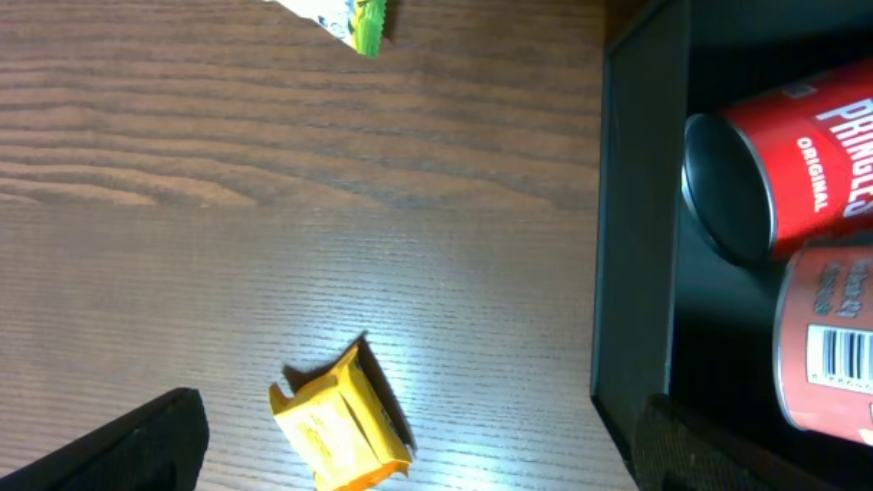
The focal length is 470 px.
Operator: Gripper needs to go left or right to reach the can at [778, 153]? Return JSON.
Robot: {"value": "right"}
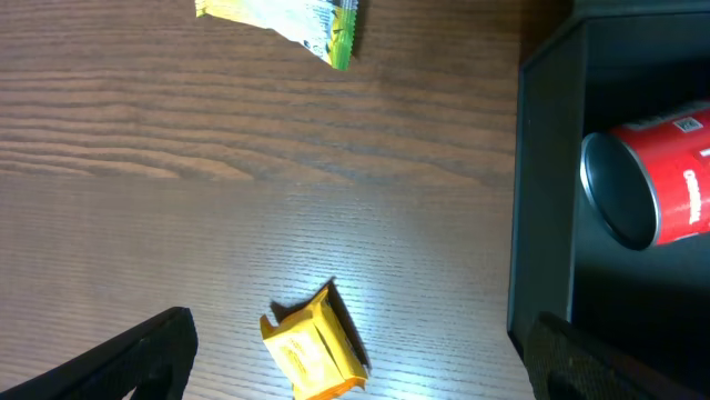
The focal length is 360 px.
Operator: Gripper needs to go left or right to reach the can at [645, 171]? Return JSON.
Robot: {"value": "right"}
